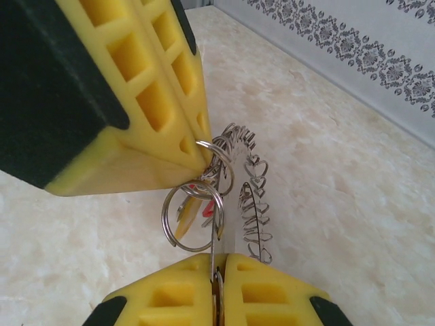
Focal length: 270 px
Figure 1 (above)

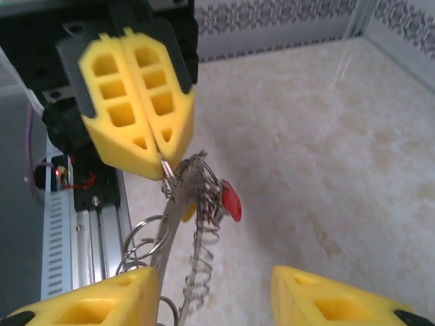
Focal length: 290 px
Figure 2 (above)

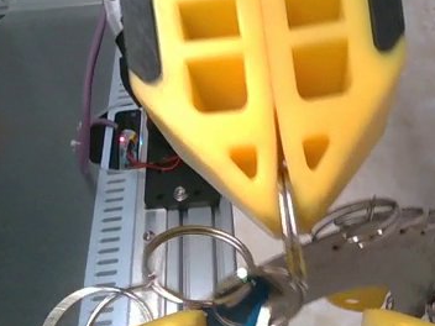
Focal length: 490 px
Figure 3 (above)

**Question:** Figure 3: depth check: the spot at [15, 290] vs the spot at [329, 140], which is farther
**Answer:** spot at [15, 290]

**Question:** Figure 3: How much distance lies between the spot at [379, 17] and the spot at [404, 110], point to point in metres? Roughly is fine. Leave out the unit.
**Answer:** 0.46

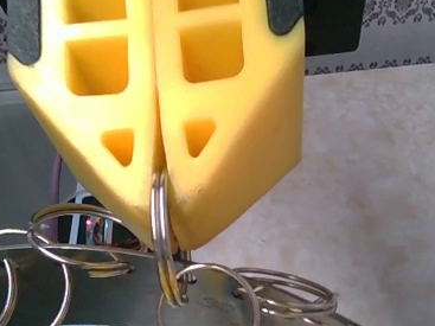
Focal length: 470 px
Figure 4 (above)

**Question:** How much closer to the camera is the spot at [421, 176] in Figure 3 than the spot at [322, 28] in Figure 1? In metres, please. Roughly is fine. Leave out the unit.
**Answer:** 0.16

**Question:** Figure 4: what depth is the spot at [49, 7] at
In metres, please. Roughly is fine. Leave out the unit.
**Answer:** 0.08

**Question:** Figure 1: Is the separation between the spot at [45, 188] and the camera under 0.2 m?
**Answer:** Yes.

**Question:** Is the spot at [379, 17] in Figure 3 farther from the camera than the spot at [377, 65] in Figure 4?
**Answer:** No.

